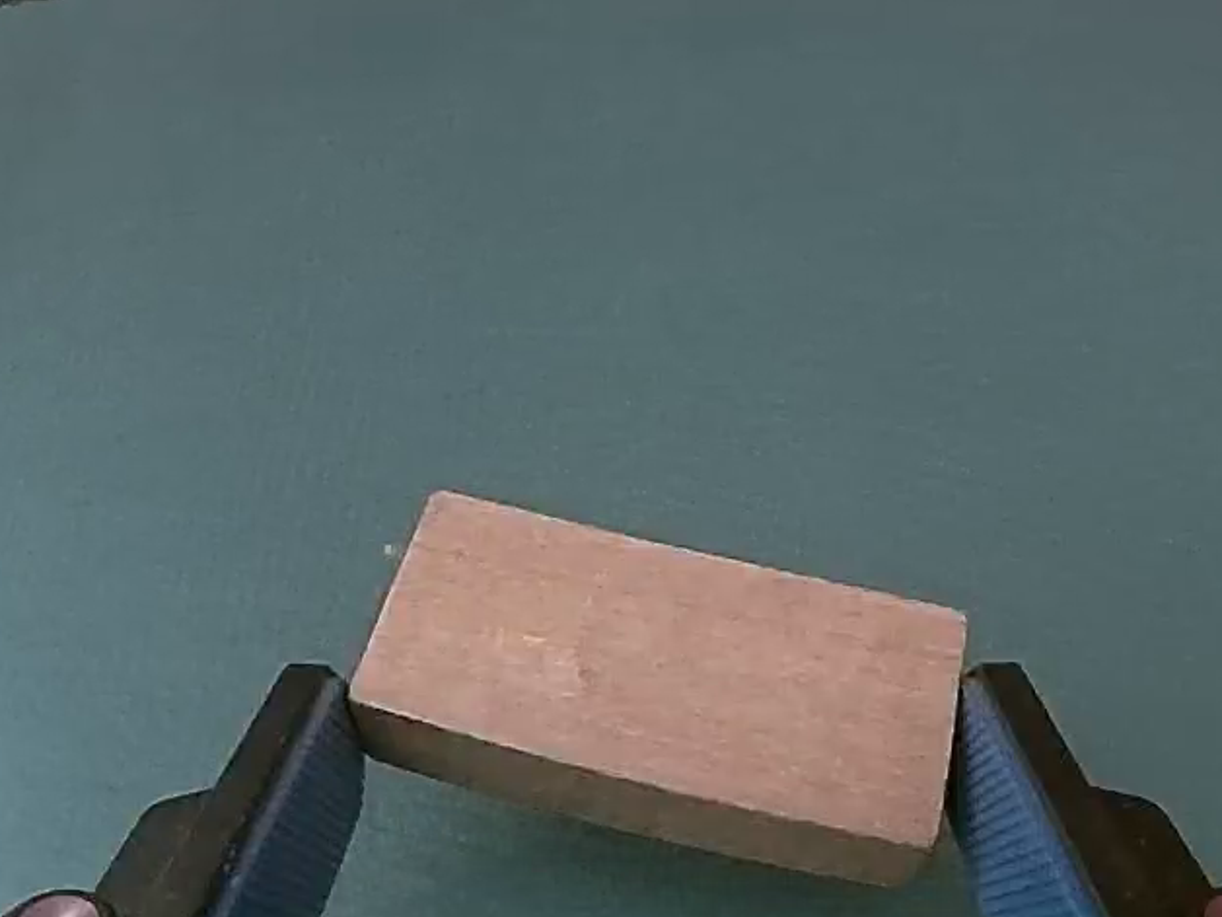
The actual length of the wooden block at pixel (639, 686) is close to two inches.
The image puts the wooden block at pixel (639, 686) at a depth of five inches.
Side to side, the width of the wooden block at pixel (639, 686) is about one inch.
